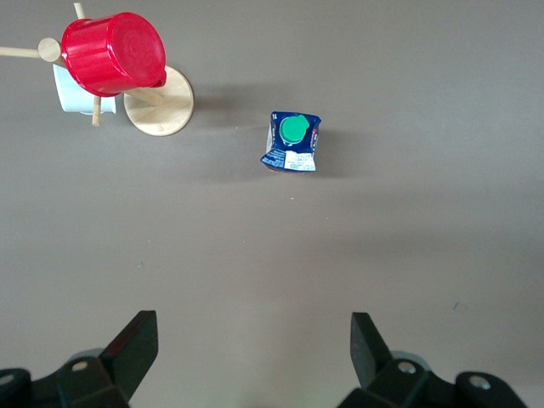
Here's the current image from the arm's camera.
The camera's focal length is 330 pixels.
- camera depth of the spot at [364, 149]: 60.1 cm
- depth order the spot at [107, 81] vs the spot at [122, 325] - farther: the spot at [122, 325]
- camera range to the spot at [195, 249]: 63.7 cm
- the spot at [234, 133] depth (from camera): 60.2 cm
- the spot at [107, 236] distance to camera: 63.7 cm
